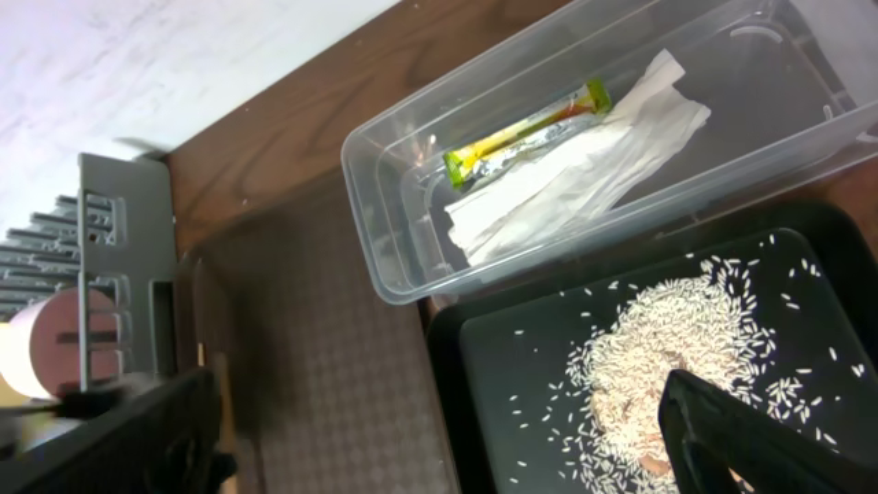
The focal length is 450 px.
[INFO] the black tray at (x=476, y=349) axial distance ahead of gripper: 222 millimetres
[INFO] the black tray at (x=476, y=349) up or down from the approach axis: Down
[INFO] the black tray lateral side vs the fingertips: Right
